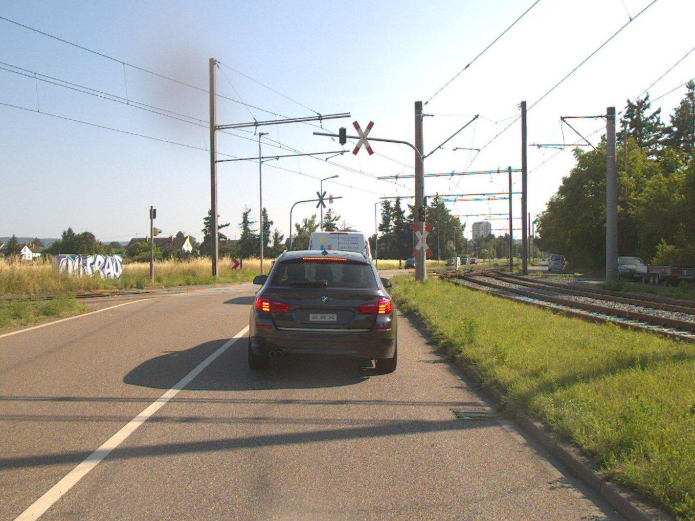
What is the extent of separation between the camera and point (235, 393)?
8338 mm

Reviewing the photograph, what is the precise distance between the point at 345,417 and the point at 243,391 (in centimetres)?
152

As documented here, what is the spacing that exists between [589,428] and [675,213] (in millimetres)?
35069

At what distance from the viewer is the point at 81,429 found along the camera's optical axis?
21.6 feet

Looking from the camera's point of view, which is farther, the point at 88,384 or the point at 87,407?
the point at 88,384

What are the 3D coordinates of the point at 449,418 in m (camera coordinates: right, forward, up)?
(0.94, 7.33, -1.38)

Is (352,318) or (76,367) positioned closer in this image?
(352,318)

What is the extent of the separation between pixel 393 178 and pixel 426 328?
47.9 m

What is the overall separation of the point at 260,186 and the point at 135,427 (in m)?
43.6

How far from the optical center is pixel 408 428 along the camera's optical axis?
271 inches

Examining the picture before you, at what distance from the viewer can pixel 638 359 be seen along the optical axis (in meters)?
8.13

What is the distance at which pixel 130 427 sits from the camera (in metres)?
6.66

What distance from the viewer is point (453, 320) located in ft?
46.3

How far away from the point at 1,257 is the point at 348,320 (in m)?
21.7

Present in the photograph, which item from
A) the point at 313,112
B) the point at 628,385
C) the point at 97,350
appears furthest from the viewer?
the point at 313,112

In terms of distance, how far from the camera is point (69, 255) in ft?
104

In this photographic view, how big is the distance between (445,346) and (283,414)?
5.18m

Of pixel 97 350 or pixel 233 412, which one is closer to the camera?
pixel 233 412

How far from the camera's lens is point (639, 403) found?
6.02 m

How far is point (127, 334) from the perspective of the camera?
1355cm

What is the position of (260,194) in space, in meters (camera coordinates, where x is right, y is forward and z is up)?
(-5.50, 49.75, 3.96)

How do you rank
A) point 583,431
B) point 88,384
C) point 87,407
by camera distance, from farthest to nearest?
point 88,384 → point 87,407 → point 583,431

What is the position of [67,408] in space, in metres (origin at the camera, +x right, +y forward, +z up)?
(-2.61, 7.31, -1.31)
